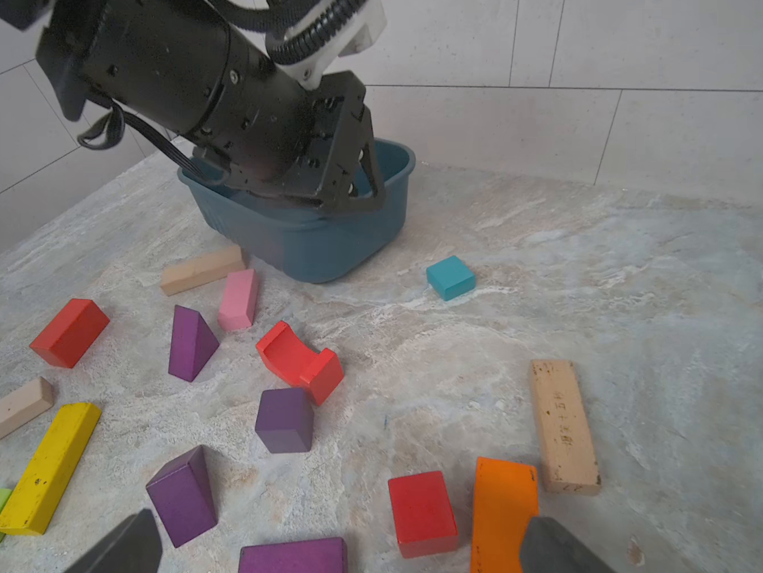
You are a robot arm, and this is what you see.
For a 5 cm opening, is the yellow bar narrow enough? Write 1 for yes and 0 for no.

1

Along the viewing direction, how far away is the dark teal storage bin? A rough figure will do. Answer in a sentence.

The z-distance from the camera to the dark teal storage bin is 31 cm.

